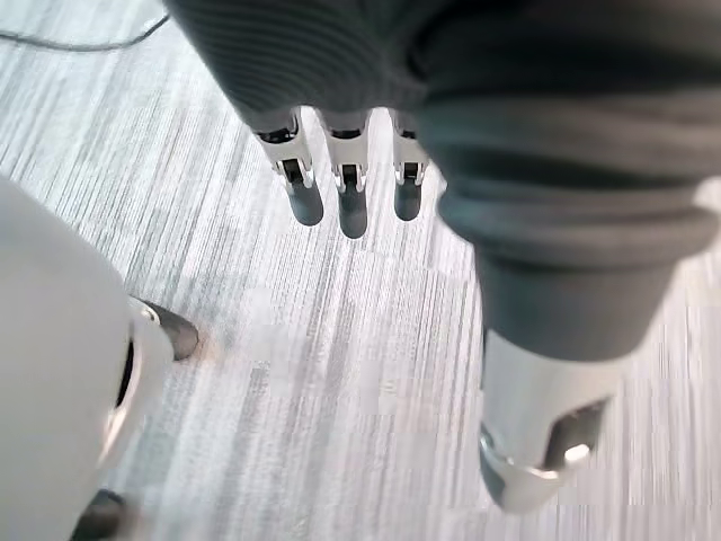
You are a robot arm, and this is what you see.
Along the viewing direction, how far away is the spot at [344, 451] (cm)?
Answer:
About 56.2 cm.
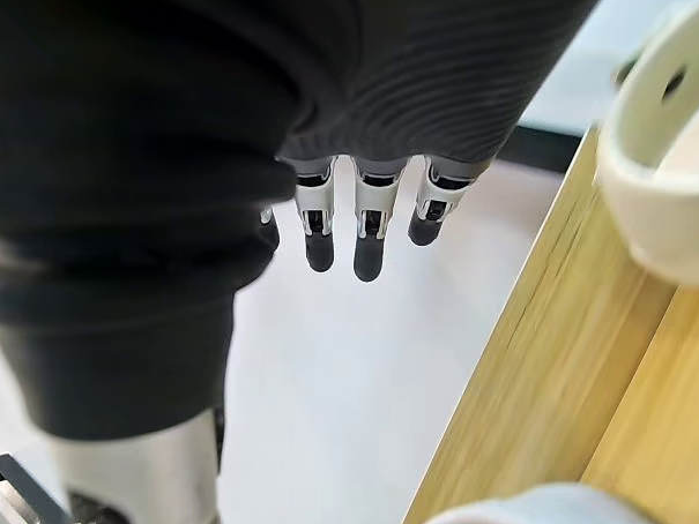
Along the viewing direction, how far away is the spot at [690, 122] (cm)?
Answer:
About 12.9 cm.
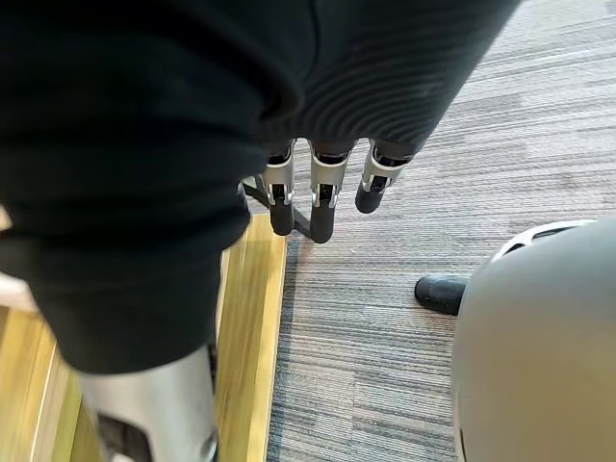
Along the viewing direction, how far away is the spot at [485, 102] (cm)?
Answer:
About 55.5 cm.
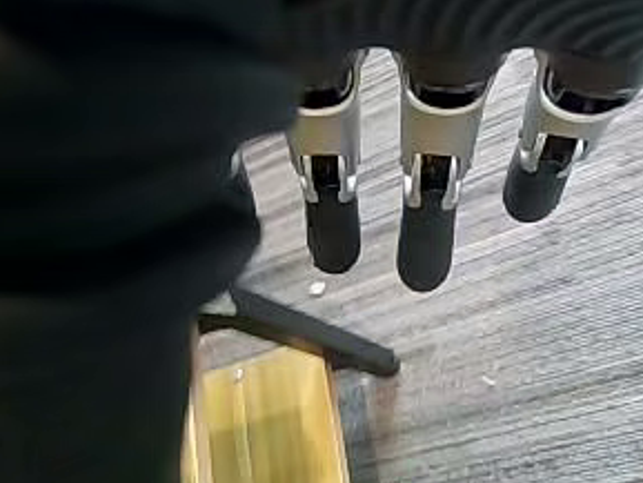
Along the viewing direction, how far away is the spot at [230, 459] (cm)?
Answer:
About 57.1 cm.
